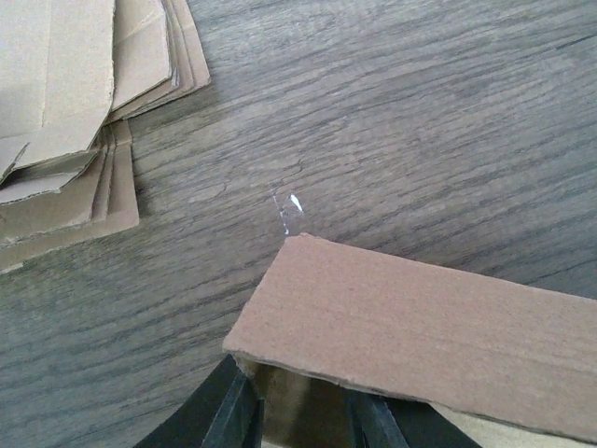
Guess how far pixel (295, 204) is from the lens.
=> About 8.1 inches.
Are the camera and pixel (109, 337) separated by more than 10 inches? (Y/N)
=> N.
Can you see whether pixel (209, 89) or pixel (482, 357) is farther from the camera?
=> Pixel (209, 89).
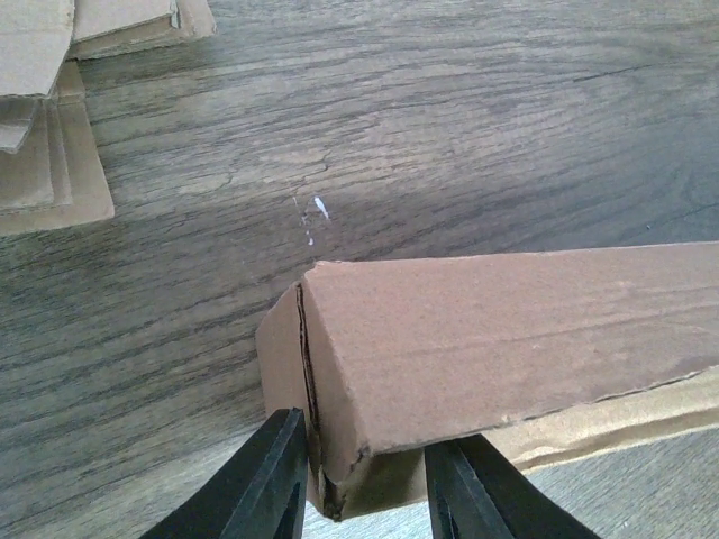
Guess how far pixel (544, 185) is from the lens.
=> About 9.8 inches.
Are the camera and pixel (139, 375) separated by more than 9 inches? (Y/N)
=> N.
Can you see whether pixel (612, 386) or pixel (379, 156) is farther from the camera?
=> Pixel (379, 156).
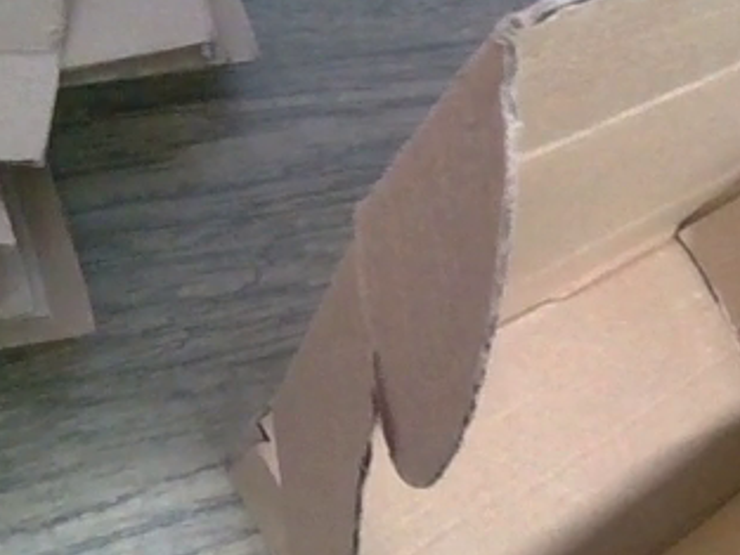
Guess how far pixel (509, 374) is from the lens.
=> About 11.1 inches.
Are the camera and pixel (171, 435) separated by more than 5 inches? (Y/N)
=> Y.
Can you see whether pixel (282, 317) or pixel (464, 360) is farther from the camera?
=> Pixel (282, 317).
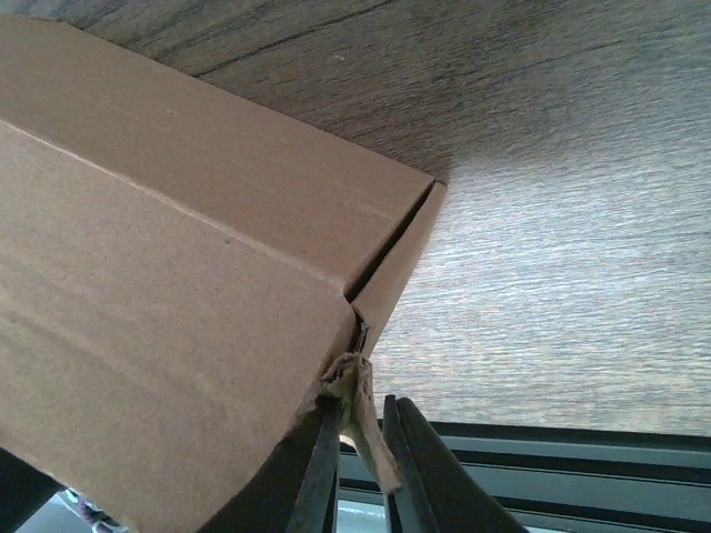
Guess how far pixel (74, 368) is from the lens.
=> About 3.4 inches.
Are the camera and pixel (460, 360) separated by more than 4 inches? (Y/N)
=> Y.
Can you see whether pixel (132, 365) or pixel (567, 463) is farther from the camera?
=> Pixel (567, 463).
